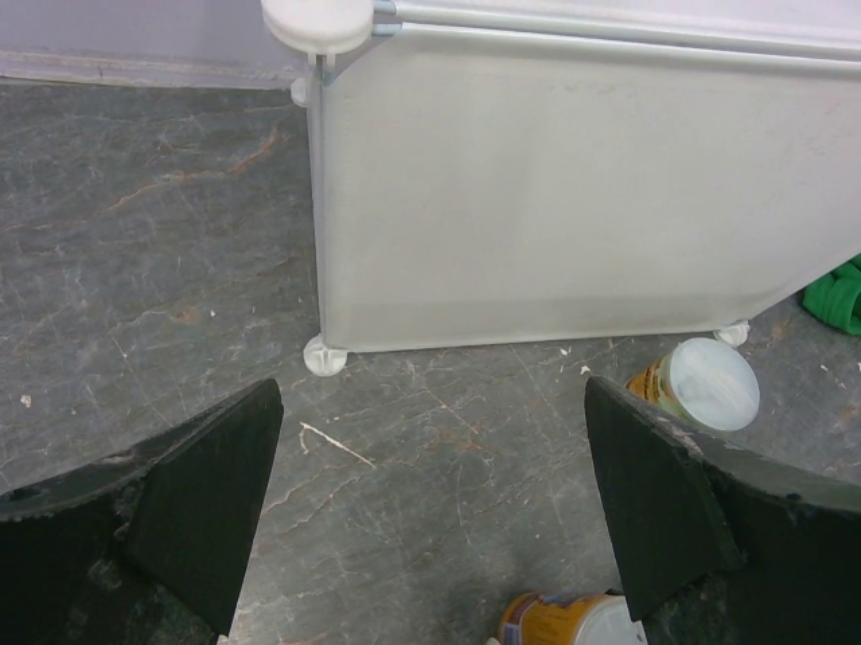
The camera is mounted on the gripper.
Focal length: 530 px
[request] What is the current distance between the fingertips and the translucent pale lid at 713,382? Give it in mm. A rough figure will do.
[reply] 331 mm
